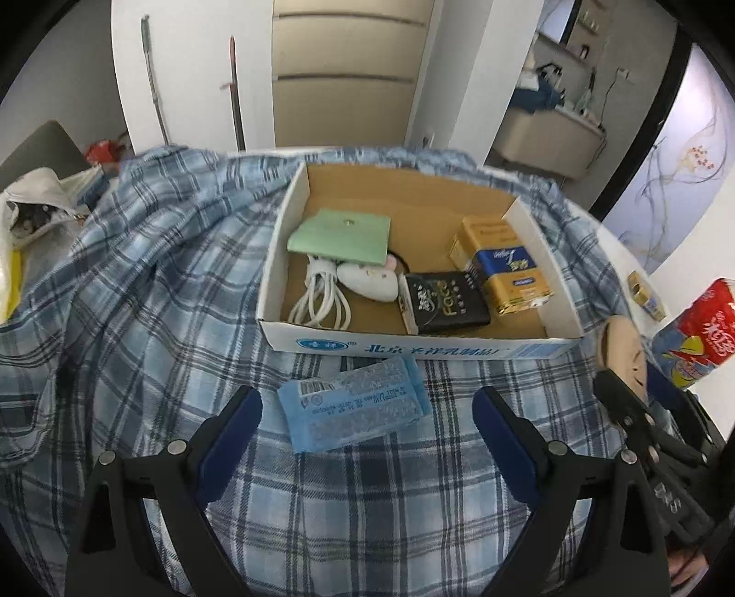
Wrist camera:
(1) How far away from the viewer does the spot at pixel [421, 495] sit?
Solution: Estimated at 145 millimetres.
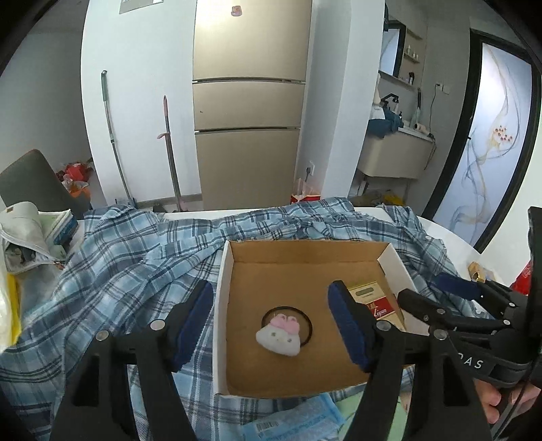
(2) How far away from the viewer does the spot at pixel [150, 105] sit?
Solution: Estimated at 1053 millimetres.
